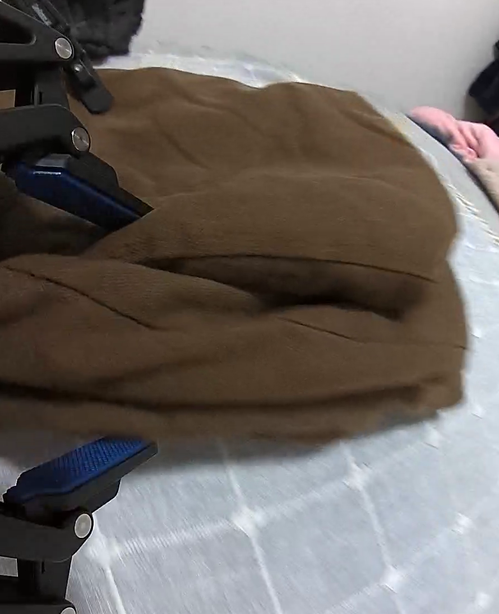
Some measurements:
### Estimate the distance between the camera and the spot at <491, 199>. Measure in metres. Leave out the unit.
0.651

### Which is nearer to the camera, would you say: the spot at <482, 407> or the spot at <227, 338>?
spot at <227, 338>

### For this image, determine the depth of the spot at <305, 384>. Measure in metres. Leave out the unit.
0.128

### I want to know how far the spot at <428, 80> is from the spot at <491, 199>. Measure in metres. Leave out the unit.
1.285

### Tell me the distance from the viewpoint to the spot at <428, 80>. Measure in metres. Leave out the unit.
1.395

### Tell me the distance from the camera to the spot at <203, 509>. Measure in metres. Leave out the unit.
0.143

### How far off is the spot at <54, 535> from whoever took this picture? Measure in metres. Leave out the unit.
0.058

